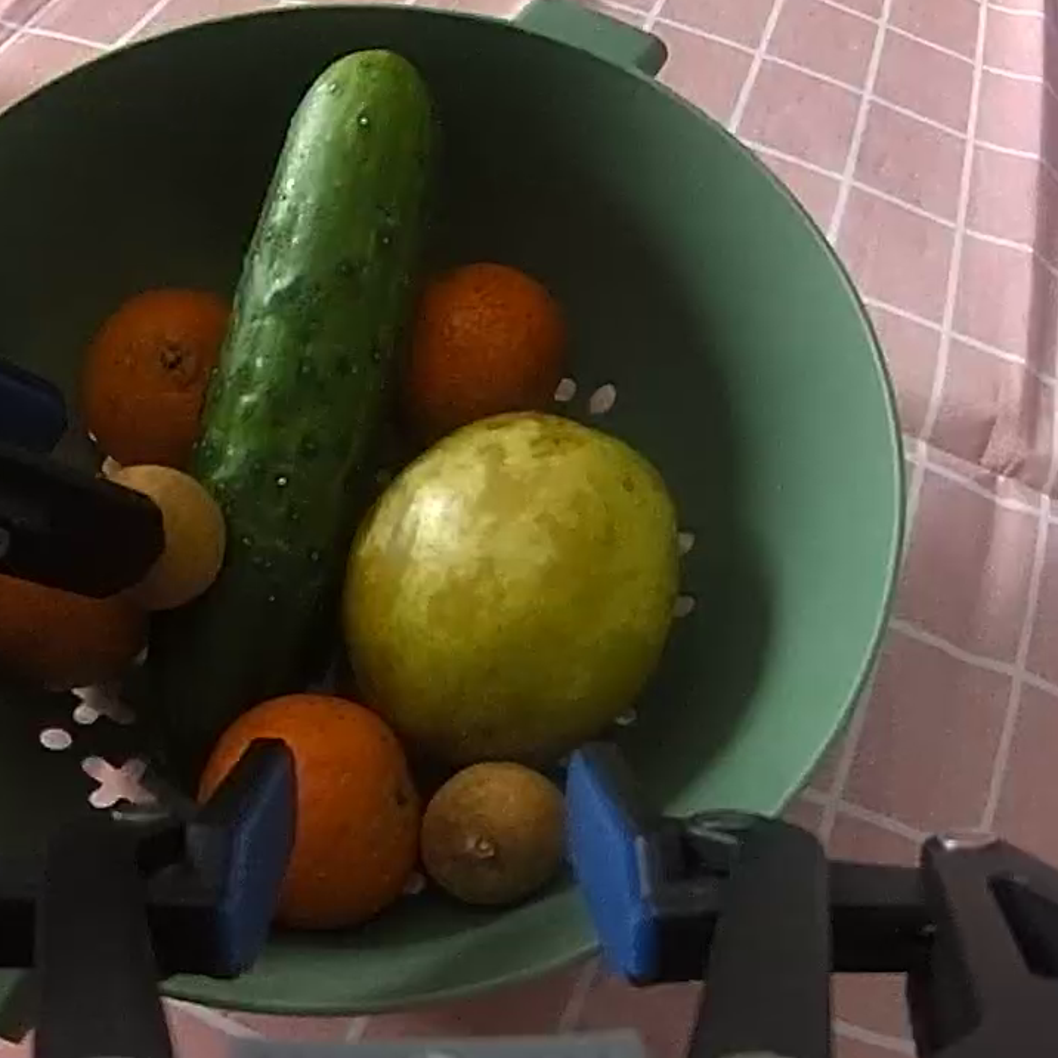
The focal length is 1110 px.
> how long the cucumber is (inches)? No need to be exact. Leave out the unit.
5
> The green colander bowl or the orange at pixel <358, 804>, farther from camera?
green colander bowl
> I'm wondering whether the cucumber is less wide than 0.74 inches.
no
